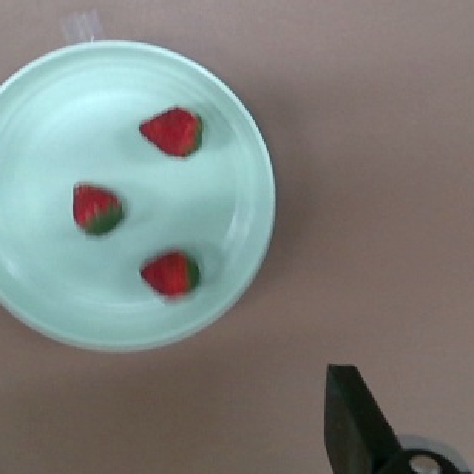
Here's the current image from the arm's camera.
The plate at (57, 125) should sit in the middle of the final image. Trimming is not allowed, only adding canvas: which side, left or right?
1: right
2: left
2
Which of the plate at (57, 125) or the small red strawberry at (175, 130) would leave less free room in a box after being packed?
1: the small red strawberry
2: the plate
2
